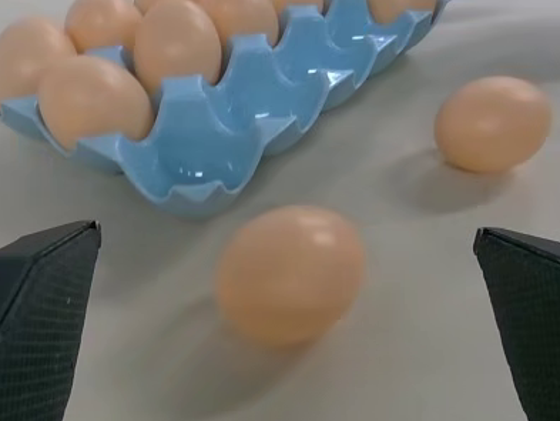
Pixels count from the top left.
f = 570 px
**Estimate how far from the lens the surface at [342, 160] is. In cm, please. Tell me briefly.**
The camera is 24.6 cm from the surface at [342, 160].

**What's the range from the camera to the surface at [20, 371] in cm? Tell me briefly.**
Looks like 6.7 cm.

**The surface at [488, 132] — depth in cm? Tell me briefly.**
The surface at [488, 132] sits about 23.1 cm away.

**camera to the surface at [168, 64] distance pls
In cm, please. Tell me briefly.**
It's roughly 23.4 cm from the lens.

